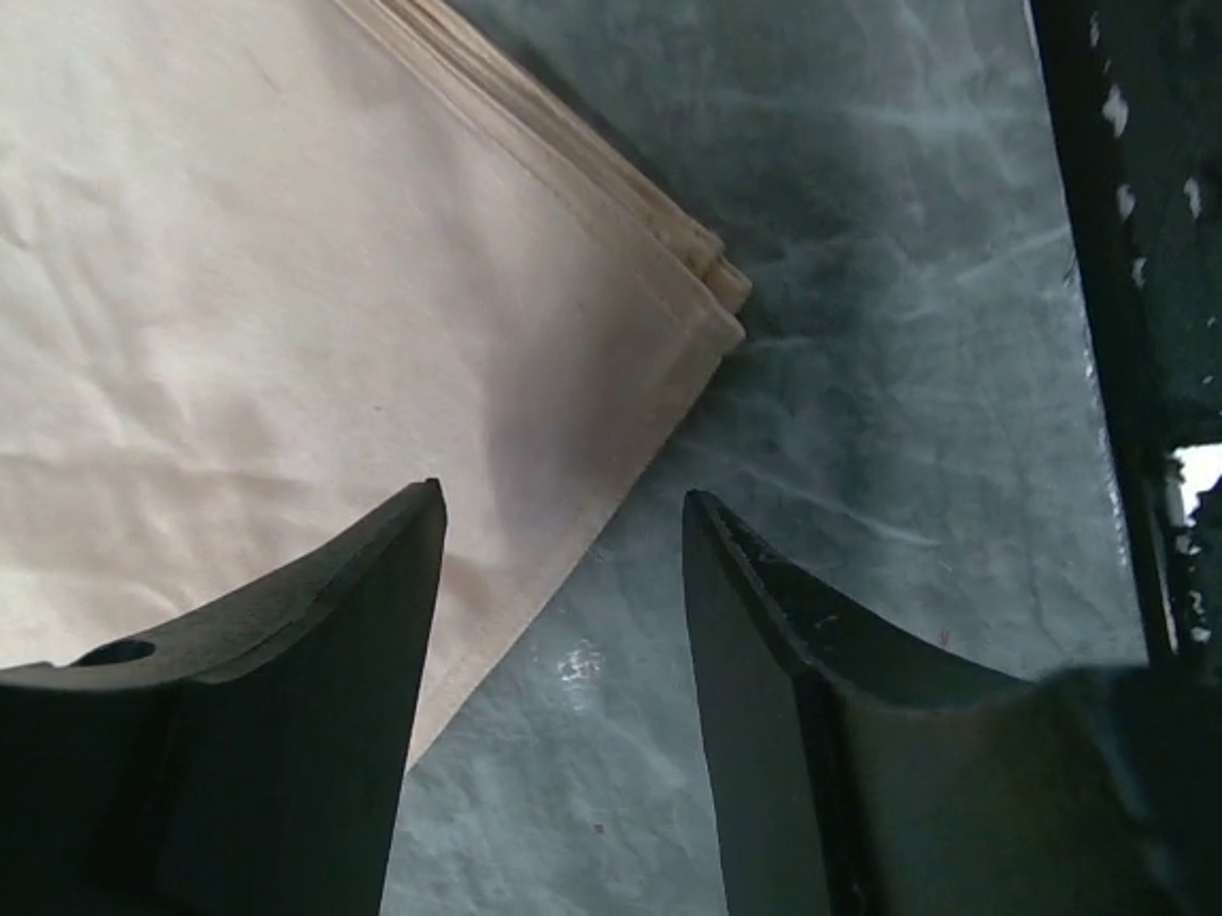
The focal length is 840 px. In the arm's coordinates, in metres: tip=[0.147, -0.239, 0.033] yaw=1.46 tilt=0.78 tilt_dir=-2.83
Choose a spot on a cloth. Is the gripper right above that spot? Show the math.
Cloth: at (273, 258)
Spot straight below the gripper: (602, 482)
Offset right in the picture ≈ -0.077 m
Offset up in the picture ≈ 0.044 m
Picture right, in the arm's axes = (cos(yaw), sin(yaw)) = (cos(1.46), sin(1.46)) = (0.111, 0.994)
Picture up, in the arm's axes = (-sin(yaw), cos(yaw)) = (-0.994, 0.111)
Move = offset right × picture right + offset up × picture up = -0.077 × (0.111, 0.994) + 0.044 × (-0.994, 0.111) = (-0.052, -0.072) m
Goal = tip + move = (0.147, -0.239) + (-0.052, -0.072) = (0.095, -0.311) m
Distance to move = √((-0.052)² + (-0.072)²) = 0.089 m
Lined up (within 0.02 m)? 0.089 ≥ 0.02, so no
